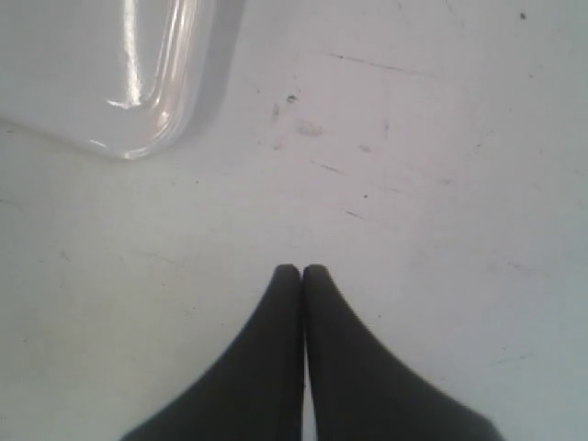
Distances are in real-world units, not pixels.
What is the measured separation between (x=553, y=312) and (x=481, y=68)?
93 millimetres

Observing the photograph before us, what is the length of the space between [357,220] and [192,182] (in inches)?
2.74

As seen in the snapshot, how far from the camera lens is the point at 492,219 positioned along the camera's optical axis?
0.165 metres

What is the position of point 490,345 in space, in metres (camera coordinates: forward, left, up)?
(0.178, -0.077, -0.056)

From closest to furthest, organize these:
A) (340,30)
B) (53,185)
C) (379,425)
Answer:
(379,425), (340,30), (53,185)

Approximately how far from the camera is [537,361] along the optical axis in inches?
6.89

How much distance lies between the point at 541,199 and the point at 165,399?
185 millimetres

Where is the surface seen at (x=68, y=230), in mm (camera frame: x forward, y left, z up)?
(206, 101, -13)

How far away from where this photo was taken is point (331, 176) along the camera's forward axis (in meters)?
0.174

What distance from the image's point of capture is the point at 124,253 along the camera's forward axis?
0.667ft

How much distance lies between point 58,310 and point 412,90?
189 millimetres

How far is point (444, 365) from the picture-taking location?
0.184 metres

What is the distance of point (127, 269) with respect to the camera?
20.5cm

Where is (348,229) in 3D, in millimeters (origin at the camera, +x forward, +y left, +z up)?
(178, -22, -11)

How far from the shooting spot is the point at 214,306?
200 millimetres

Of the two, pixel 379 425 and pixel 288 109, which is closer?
pixel 379 425

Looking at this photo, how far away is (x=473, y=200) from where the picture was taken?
0.165 meters

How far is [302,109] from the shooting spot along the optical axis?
0.559 ft

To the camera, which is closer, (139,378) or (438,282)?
(438,282)

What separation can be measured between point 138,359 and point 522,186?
18.2cm

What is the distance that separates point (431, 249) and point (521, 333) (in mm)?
47

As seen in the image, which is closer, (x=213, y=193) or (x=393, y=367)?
(x=393, y=367)

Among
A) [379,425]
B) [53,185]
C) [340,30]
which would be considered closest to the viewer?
[379,425]
